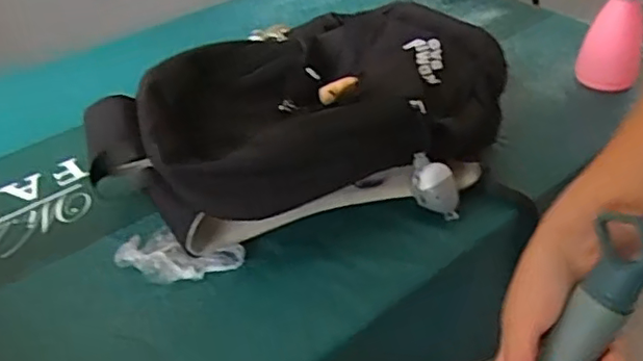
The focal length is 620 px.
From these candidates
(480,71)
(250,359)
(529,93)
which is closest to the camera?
(250,359)

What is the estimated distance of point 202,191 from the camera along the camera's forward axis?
61.5cm

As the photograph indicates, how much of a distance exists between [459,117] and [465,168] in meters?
0.062

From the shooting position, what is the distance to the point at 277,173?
25.08 inches

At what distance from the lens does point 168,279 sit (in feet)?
2.131

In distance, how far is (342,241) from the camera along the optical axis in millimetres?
702

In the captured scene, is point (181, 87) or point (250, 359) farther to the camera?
point (181, 87)

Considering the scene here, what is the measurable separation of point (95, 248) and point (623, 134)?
22.09 inches

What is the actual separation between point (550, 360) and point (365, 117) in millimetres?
360

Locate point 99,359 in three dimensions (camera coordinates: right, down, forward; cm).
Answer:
(-21.9, 17.6, 60.7)

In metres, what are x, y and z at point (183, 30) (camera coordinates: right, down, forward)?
(-0.260, -0.282, 1.173)

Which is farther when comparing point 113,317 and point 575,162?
point 575,162

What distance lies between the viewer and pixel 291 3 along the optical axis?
4.116ft

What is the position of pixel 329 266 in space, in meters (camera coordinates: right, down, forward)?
(0.008, 0.093, 0.670)

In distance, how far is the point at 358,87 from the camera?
2.538 ft

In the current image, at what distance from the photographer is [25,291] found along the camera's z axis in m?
0.662

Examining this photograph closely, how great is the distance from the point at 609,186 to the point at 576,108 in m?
0.556

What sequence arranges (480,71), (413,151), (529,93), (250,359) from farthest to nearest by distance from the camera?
1. (529,93)
2. (480,71)
3. (413,151)
4. (250,359)

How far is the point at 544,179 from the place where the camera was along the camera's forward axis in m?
0.865

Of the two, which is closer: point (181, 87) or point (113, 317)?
point (113, 317)

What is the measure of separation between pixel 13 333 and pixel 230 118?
33.1 cm

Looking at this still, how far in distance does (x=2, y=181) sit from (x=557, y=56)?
843mm

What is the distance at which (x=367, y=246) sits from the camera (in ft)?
2.291
